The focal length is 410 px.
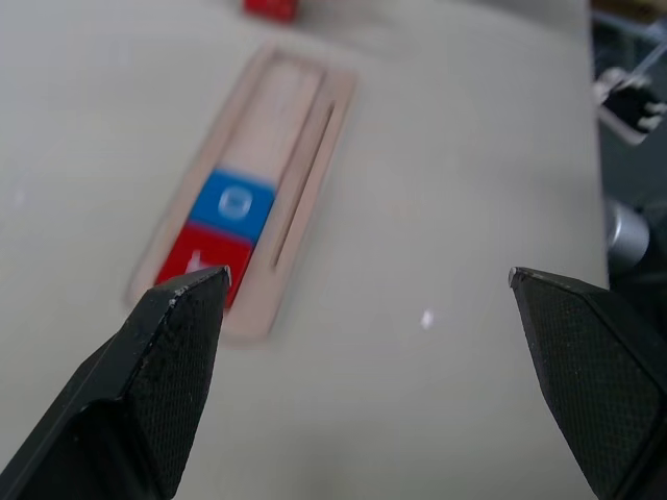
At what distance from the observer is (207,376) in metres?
0.085

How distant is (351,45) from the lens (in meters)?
0.253

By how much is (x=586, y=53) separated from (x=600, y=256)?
0.606ft

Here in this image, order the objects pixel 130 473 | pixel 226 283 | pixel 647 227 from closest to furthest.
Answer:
pixel 130 473 < pixel 226 283 < pixel 647 227

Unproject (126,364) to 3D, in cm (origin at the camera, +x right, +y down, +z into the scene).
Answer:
(-3.0, 1.6, 6.0)

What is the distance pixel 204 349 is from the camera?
0.083 m

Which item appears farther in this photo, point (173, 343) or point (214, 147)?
point (214, 147)

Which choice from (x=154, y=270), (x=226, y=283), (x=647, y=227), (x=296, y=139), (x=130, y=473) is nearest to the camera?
(x=130, y=473)

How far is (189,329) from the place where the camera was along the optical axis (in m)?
0.075

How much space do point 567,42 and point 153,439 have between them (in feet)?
1.211

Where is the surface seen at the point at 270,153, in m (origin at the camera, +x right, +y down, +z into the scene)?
(-0.031, -0.049, 0.202)

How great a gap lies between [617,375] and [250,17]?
267 millimetres

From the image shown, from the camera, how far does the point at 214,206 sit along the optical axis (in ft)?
0.596

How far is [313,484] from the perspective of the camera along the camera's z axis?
12.4cm

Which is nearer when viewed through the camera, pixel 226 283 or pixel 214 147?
pixel 226 283

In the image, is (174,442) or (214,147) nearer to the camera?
(174,442)

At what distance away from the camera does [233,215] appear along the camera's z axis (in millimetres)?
182

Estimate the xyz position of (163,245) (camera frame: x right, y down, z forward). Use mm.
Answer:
(-72, -3, 174)

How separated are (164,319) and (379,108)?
19.7 centimetres

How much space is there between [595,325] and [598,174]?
0.714 ft

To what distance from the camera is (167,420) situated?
6.6cm

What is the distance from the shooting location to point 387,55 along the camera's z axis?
0.835 feet

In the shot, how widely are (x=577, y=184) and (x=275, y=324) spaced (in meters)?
0.192
